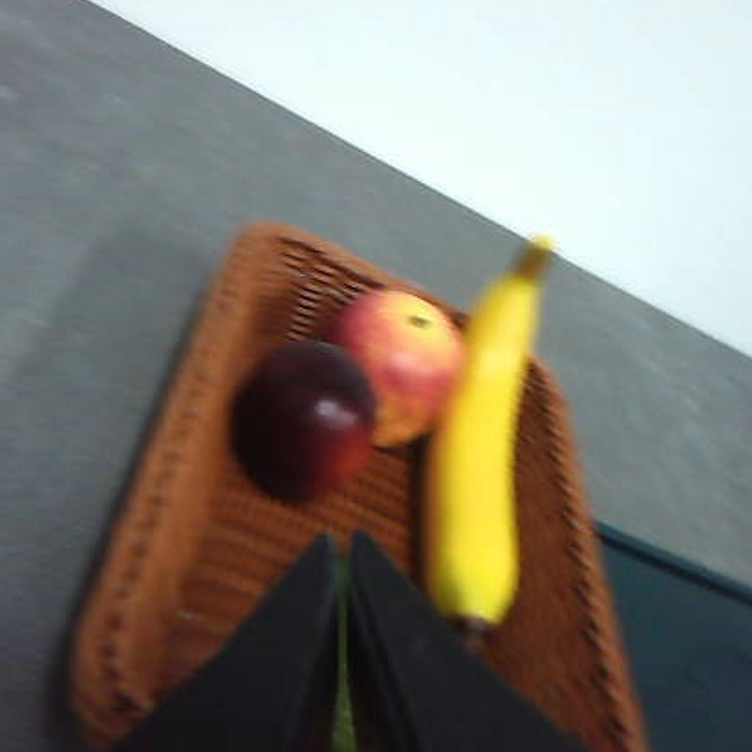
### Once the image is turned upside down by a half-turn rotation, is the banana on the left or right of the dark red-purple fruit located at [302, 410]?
left

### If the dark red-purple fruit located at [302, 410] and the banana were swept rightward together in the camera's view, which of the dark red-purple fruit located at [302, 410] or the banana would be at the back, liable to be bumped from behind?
the dark red-purple fruit

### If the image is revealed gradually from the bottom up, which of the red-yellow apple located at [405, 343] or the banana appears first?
the banana

